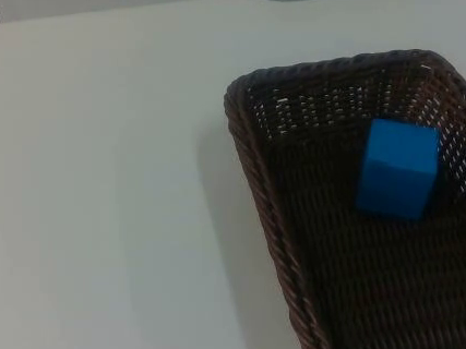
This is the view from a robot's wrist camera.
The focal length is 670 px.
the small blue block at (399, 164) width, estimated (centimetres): 5.0
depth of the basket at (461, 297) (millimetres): 471
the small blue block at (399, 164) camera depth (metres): 0.475
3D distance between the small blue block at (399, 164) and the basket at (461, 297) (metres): 0.103
